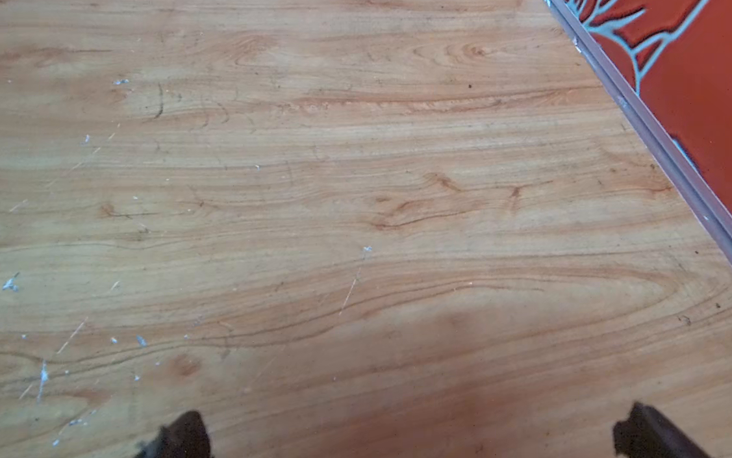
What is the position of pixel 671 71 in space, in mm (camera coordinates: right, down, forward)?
(254, -122, 323)

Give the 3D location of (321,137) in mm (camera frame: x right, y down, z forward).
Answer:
(-24, -50, 249)

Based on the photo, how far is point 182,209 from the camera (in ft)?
0.72

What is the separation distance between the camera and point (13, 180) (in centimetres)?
22.5

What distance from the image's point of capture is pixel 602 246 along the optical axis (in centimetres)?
21.5

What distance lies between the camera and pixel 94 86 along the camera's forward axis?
0.861ft

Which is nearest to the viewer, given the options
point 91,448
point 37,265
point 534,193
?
point 91,448

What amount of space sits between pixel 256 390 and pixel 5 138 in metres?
0.18

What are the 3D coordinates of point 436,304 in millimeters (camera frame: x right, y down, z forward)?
(33, 31, 196)

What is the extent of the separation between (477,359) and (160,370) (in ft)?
0.40

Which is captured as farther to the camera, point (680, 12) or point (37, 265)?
point (680, 12)

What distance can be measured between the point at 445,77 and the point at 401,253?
0.14 m

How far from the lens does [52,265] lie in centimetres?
20.2

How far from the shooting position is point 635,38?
0.35 metres

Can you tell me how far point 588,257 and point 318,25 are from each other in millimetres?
233

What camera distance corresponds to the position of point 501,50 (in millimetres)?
306

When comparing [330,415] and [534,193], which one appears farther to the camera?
[534,193]

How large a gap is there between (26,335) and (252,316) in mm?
80

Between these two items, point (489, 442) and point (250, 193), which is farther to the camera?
point (250, 193)

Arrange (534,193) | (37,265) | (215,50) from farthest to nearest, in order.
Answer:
(215,50), (534,193), (37,265)

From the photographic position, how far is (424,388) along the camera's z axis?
0.18 m

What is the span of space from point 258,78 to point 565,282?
20.9cm

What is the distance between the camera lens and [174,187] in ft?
0.74
